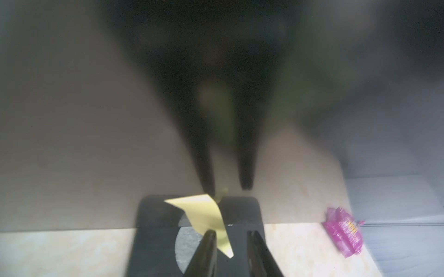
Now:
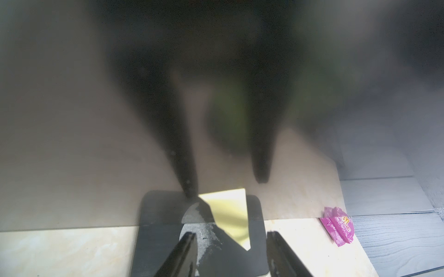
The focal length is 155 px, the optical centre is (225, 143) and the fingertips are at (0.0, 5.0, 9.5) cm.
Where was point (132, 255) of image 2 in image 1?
[130, 255]
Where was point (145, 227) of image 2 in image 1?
[142, 229]
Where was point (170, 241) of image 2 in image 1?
[166, 243]
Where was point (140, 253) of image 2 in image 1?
[137, 253]
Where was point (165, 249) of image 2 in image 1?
[162, 250]
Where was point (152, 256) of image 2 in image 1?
[148, 256]
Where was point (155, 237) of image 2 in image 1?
[152, 239]
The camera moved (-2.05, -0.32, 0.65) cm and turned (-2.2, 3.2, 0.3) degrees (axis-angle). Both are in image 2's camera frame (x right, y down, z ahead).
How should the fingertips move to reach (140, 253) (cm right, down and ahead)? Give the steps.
Match in image 1: (137, 253)
Lens distortion: small
Without the rotation = (137, 253) rotated by (2.2, -3.2, -0.3) degrees = (128, 248)
Parallax in x = 128 − 140 = -12 px
Pixels from centre = 128 − 225 = -97 px
Depth = (focal length × move right − pixels from centre × move ahead) ÷ parallax = (155 × (-2.05) − (-97) × 0.65) ÷ (-12) = (-317.75 − (-63.05)) ÷ (-12) = -254.7 ÷ (-12) = 21.2 cm
Right of the camera ≈ -11.6 cm
Down from the camera ≈ 14.1 cm
From the fingertips = (right, down, depth) − fingertips = (-11.6, 14.1, 21.2) − (0.0, 5.0, 9.5) = (-11.6, 9.1, 11.7) cm
Would closing now pinch that exact spot? no
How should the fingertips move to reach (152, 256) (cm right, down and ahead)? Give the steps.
Match in image 1: (148, 256)
Lens distortion: small
Without the rotation = (148, 256) rotated by (2.2, -3.2, -0.3) degrees = (140, 251)
Parallax in x = 140 − 152 = -12 px
Pixels from centre = 140 − 225 = -85 px
Depth = (focal length × move right − pixels from centre × move ahead) ÷ parallax = (155 × (-2.05) − (-85) × 0.65) ÷ (-12) = (-317.75 − (-55.25)) ÷ (-12) = -262.5 ÷ (-12) = 21.9 cm
Right of the camera ≈ -10.4 cm
Down from the camera ≈ 14.9 cm
From the fingertips = (right, down, depth) − fingertips = (-10.4, 14.9, 21.9) − (0.0, 5.0, 9.5) = (-10.4, 9.9, 12.4) cm
Would closing now pinch that exact spot? no
